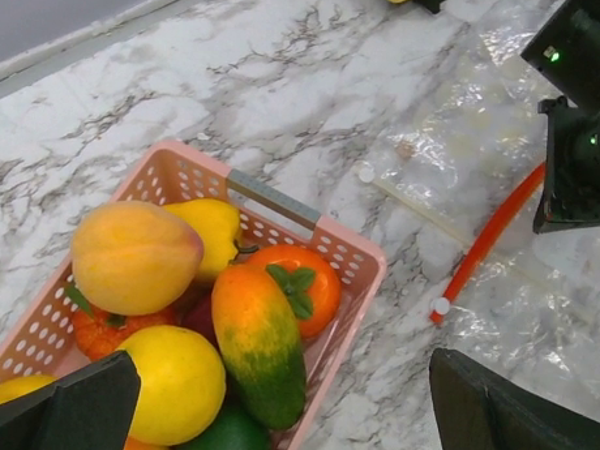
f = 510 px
the food at pixel <136, 255> physical width (centimetres) = 7.8
depth to the food at pixel <136, 255> (centimetres) = 32.6
